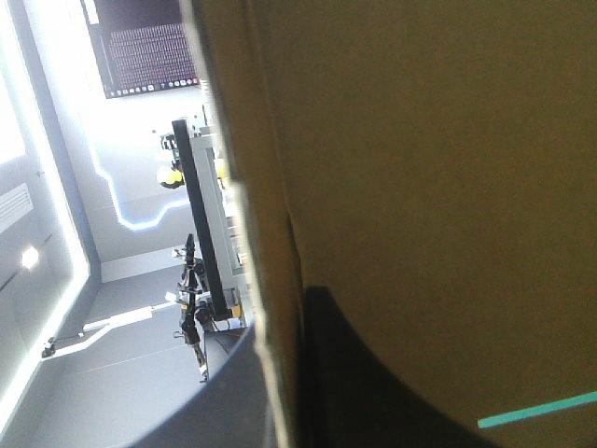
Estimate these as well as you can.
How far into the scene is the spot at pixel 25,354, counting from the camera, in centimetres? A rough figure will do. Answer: Approximately 365 cm.
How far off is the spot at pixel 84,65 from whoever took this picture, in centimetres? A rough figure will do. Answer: Approximately 403 cm.
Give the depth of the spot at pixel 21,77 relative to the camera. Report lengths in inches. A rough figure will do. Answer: 149 in or so.
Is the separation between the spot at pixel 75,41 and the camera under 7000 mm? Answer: yes
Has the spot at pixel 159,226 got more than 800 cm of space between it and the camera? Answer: no
